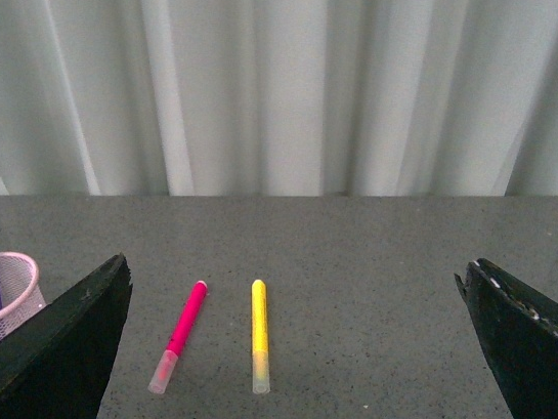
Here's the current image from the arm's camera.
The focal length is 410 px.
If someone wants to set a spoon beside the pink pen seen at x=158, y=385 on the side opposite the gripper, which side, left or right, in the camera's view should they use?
Left.
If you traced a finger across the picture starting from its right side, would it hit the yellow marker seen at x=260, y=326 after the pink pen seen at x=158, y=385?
No.
